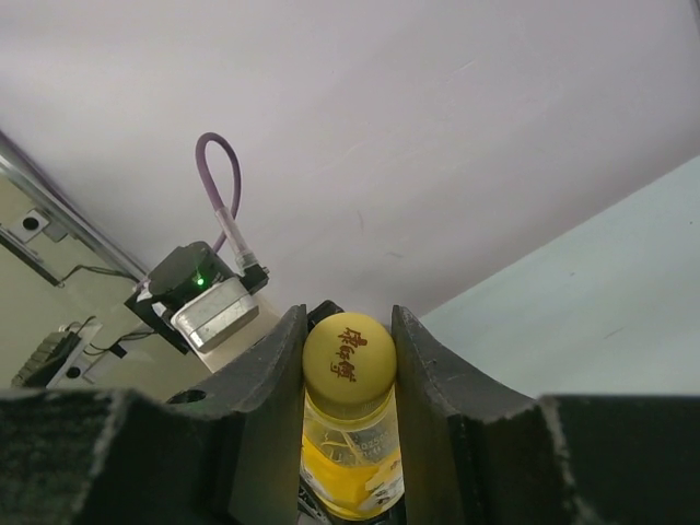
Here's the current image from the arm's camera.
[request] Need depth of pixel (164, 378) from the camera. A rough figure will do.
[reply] Roughly 911 mm
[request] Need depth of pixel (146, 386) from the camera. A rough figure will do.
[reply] Roughly 897 mm
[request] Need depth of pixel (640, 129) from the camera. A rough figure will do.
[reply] Roughly 712 mm
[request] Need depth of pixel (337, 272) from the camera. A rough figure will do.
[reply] Roughly 850 mm
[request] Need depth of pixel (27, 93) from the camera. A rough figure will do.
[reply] Roughly 679 mm
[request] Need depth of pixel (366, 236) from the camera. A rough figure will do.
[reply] Roughly 812 mm
